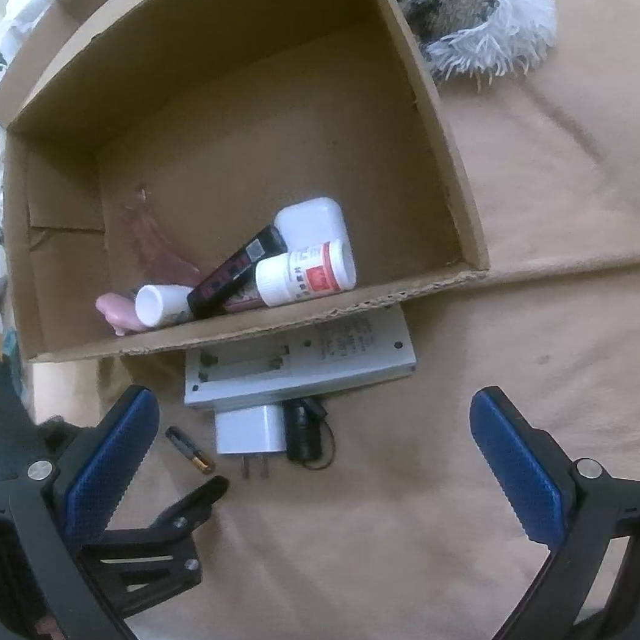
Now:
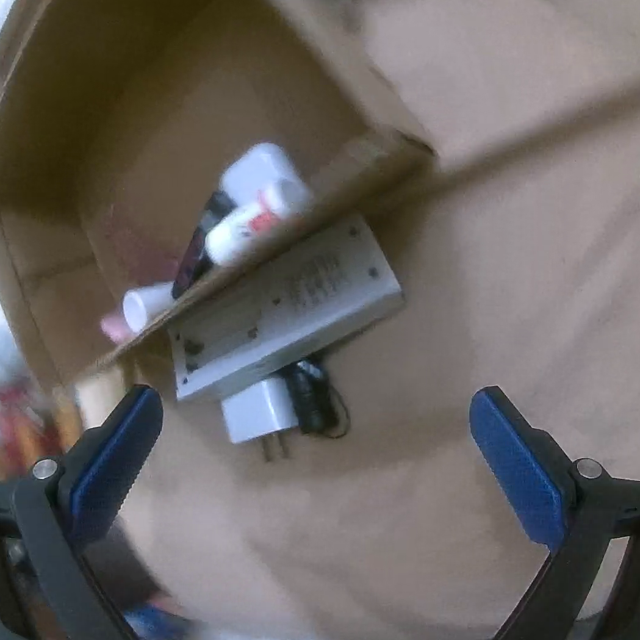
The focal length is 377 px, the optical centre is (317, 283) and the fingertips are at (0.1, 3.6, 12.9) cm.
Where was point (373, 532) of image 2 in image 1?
[330, 556]
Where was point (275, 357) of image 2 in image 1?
[290, 391]
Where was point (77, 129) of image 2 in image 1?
[134, 104]
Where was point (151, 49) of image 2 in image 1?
[237, 59]
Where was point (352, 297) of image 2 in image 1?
[375, 360]
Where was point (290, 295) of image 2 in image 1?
[320, 341]
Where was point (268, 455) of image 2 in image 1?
[247, 472]
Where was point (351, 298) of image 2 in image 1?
[375, 360]
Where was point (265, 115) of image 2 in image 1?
[332, 172]
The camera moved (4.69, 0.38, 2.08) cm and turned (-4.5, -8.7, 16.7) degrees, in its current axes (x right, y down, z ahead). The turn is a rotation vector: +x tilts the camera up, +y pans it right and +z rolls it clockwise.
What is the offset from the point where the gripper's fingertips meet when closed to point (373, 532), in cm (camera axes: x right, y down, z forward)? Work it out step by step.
Same point in image 1: (330, 556)
Lens distortion: too large to triangulate
Estimated depth ~ 15.4 cm
Right of the camera ~ 2.8 cm
Down from the camera ~ 12.2 cm
From the fingertips = (right, down, depth) - fingertips = (2.8, 12.2, 15.4) - (0.1, 3.6, 12.9) = (2.7, 8.6, 2.5) cm
Between the fingers? no
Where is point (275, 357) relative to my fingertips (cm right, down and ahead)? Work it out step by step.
Same point in image 1: (290, 391)
Lens distortion: small
With the camera's turn undone = (290, 391) rotated by (4.5, 8.7, -16.7) degrees = (374, 355)
Shift in x = 374 - 275 = 99 px
Pixels from centre = 374 - 317 = 57 px
Depth = (focal length * move right - pixels from centre * move ahead) / shift = (377 * 4.69 - 57 * 2.08) / 99 = (1768.13 - 118.56) / 99 = 1649.57 / 99 = 16.7 cm
Right of the camera = (x - centre x) * depth / focal length = (275 - 317) * 16.7 / 377 = -1.9 cm
Down from the camera = (y - centre y) * depth / focal length = (357 - 283) * 16.7 / 377 = 3.3 cm
From the fingertips = (right, down, depth) - fingertips = (-1.9, 3.3, 16.7) - (0.1, 3.6, 12.9) = (-2.0, -0.3, 3.8) cm
Between the fingers? no
